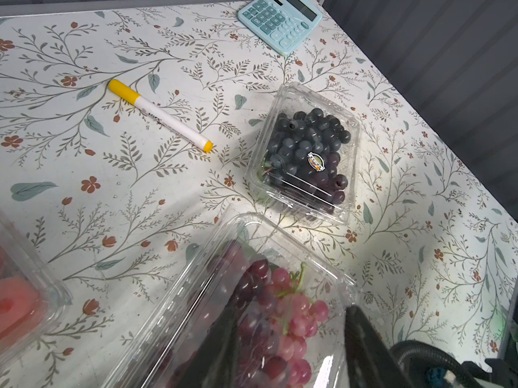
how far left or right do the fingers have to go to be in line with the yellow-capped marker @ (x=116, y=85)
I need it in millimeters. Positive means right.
-209
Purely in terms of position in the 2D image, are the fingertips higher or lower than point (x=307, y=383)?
higher
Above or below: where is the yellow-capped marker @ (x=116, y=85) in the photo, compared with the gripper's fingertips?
above
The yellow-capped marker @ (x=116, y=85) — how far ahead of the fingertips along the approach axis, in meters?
0.272
